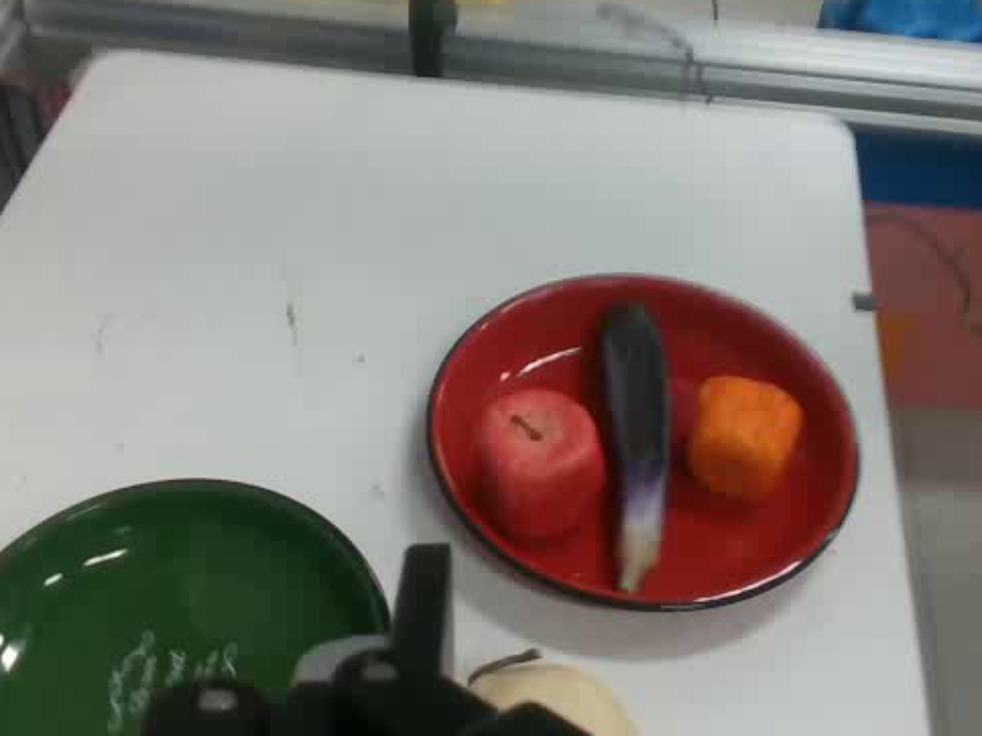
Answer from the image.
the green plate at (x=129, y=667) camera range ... 60.8 centimetres
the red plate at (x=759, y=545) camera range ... 67.4 centimetres
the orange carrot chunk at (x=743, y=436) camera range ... 66.0 centimetres
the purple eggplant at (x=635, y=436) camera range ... 69.0 centimetres
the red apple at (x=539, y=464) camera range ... 63.1 centimetres
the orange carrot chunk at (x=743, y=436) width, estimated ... 5.7 centimetres
